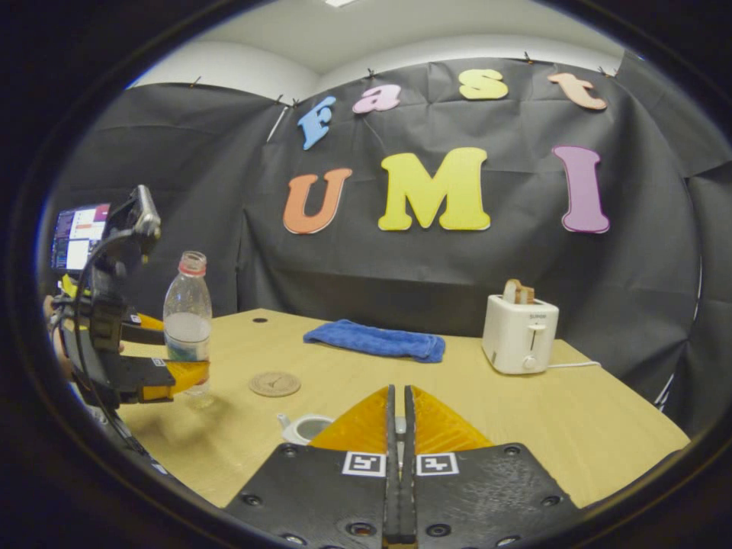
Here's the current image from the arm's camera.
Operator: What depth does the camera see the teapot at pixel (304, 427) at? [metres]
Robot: about 0.193 metres
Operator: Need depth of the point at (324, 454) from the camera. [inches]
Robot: about 2.5 inches
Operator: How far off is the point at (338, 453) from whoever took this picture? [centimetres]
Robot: about 6.6 centimetres
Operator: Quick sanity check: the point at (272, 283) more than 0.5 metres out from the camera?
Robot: yes
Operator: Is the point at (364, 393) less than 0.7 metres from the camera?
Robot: yes
